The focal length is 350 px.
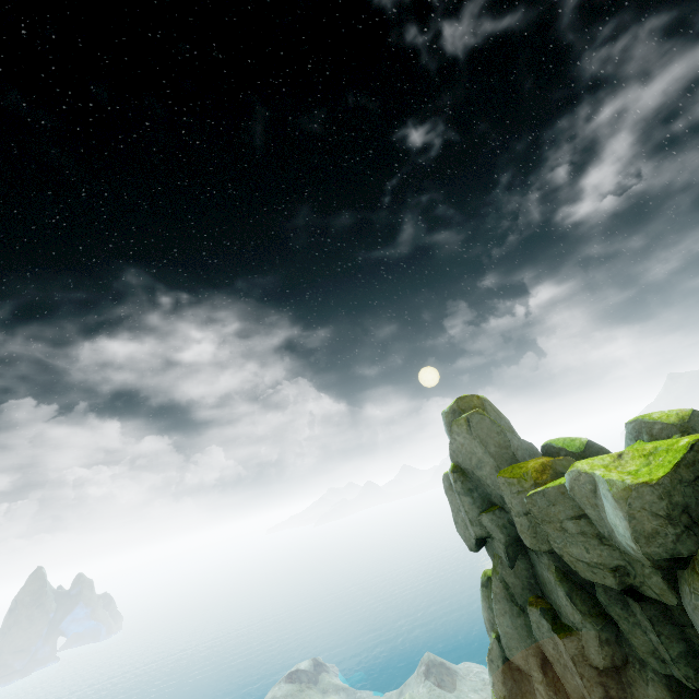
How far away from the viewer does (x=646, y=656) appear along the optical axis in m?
9.38

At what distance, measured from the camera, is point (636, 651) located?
9562 millimetres

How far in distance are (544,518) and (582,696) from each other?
6242mm

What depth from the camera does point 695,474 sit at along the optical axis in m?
7.53

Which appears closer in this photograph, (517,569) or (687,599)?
(687,599)

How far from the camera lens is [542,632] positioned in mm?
11977

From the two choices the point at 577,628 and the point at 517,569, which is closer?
the point at 577,628

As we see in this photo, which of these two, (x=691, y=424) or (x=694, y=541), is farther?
(x=691, y=424)

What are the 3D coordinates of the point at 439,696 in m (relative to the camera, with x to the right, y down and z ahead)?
(11.38, 43.78, 44.12)

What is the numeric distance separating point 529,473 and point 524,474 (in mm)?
243

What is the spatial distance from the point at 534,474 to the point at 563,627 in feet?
16.1

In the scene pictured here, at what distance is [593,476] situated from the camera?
8.63 meters

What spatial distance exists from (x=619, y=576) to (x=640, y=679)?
12.5 ft

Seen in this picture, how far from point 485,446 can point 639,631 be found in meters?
6.53

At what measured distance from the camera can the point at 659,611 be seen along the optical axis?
860 centimetres

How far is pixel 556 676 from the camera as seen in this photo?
39.7 ft

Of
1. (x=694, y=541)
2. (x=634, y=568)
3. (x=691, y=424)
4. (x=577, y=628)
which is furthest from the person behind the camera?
(x=577, y=628)

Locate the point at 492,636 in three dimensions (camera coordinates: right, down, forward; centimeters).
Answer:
(570, 1147, 1398)

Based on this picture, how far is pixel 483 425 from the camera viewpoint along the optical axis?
48.5 ft

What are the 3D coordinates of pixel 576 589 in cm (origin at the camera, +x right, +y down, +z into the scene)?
(720, 761, 1110)

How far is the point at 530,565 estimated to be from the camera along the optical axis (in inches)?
514

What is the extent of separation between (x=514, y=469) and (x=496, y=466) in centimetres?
128

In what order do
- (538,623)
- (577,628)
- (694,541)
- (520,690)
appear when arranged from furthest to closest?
1. (520,690)
2. (538,623)
3. (577,628)
4. (694,541)
